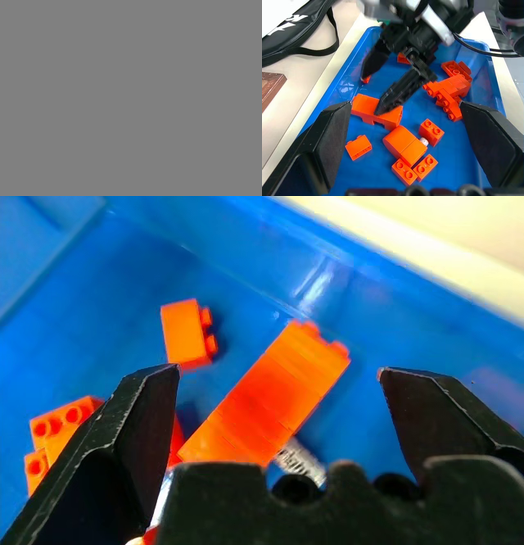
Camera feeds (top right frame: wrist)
Question: Next, the distance between pixel <379, 82> and the squarish orange block near <405, 141>.
(A) 13.3 cm
(B) 4.0 cm
(C) 8.9 cm
(D) 6.0 cm
Answer: A

Question: depth of the squarish orange block near <405, 141>
(A) 29.1 cm
(B) 19.6 cm
(C) 64.3 cm
(D) 43.3 cm
Answer: B

Question: If I'm looking through this camera, how far away is pixel <462, 47>?
(A) 30.0 cm
(B) 55.7 cm
(C) 192.1 cm
(D) 103.5 cm
Answer: A

